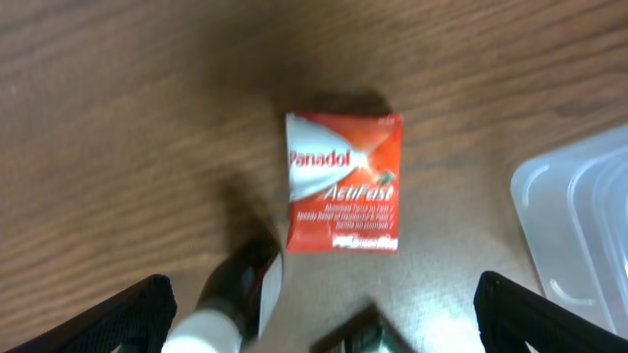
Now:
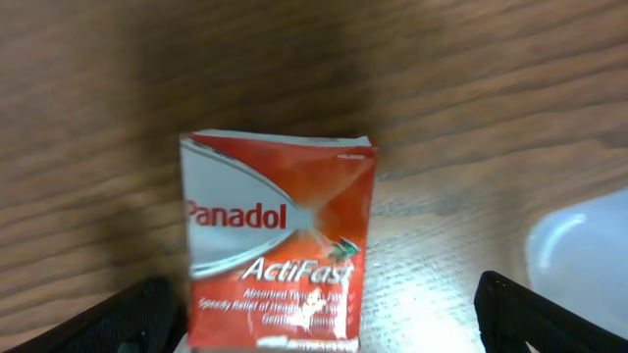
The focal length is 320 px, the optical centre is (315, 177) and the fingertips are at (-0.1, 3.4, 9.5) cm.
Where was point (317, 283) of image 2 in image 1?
[370, 200]
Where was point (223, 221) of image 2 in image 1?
[312, 162]
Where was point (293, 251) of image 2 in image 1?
[354, 179]
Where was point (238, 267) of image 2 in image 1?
[321, 191]
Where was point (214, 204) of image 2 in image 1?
[307, 151]
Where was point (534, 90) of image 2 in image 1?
[504, 82]
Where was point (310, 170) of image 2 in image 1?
[363, 128]
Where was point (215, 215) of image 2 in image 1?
[307, 159]
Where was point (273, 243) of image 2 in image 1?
[342, 175]
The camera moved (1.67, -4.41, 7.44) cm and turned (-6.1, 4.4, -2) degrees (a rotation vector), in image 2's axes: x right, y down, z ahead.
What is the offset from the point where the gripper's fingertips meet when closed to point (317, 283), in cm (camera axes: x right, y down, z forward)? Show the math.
Match in image 1: (370, 200)
Lens distortion: small
With the camera's turn undone = (370, 200) rotated by (6.1, -4.4, 2) degrees = (345, 167)
Disparity in y = 167 − 283 = -116 px
Pixels from centre = 167 − 177 = -10 px
Depth = (focal length × move down − pixels from centre × move ahead) / disparity = (320 × (-4.41) − (-10) × 7.44) / (-116) = (-1411.2 − (-74.4)) / (-116) = -1336.8 / (-116) = 11.5 cm
Right of the camera = (x − centre x) × depth / focal length = (317 − 315) × 11.5 / 320 = 0.1 cm
Down from the camera = (y − centre y) × depth / focal length = (283 − 177) × 11.5 / 320 = 3.8 cm
Offset = (right, down, depth) − fingertips = (0.1, 3.8, 11.5) − (-0.1, 3.4, 9.5) = (0.2, 0.4, 2.0) cm
Would closing now pinch that exact spot? no
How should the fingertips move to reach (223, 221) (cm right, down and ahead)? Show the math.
Match in image 1: (312, 162)
Lens distortion: small
With the camera's turn undone = (312, 162) rotated by (6.1, -4.4, 2) degrees = (288, 127)
Disparity in y = 127 − 221 = -94 px
Pixels from centre = 127 − 177 = -50 px
Depth = (focal length × move down − pixels from centre × move ahead) / disparity = (320 × (-4.41) − (-50) × 7.44) / (-94) = (-1411.2 − (-372)) / (-94) = -1039.2 / (-94) = 11.1 cm
Right of the camera = (x − centre x) × depth / focal length = (223 − 315) × 11.1 / 320 = -3.2 cm
Down from the camera = (y − centre y) × depth / focal length = (221 − 177) × 11.1 / 320 = 1.5 cm
Offset = (right, down, depth) − fingertips = (-3.2, 1.5, 11.1) − (-0.1, 3.4, 9.5) = (-3.1, -1.9, 1.6) cm
Would closing now pinch that exact spot? no
